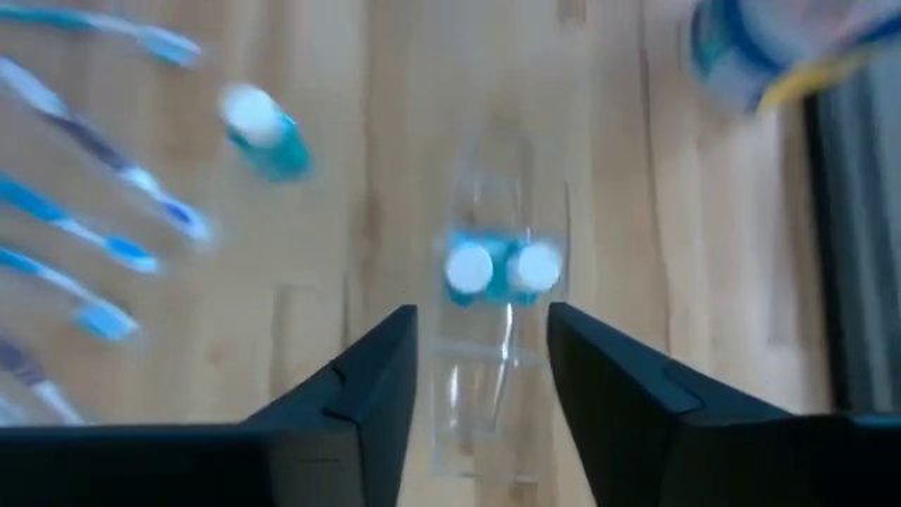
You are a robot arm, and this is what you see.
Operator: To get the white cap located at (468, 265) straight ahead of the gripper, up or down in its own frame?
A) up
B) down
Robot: B)
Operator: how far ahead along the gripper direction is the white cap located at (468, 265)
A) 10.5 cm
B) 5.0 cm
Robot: A)
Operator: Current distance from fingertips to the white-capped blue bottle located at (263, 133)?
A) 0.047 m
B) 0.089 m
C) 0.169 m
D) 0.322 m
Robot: C)
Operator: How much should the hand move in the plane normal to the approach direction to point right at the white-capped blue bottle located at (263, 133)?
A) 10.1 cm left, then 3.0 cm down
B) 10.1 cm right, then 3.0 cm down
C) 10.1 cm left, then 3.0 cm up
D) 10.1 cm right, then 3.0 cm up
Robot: C)
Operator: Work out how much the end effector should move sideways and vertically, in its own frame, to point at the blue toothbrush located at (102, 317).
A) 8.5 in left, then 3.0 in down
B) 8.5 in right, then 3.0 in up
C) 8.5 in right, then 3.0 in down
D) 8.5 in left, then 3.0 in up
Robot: A)
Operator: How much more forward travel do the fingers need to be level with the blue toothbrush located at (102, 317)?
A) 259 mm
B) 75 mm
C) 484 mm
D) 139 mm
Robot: D)
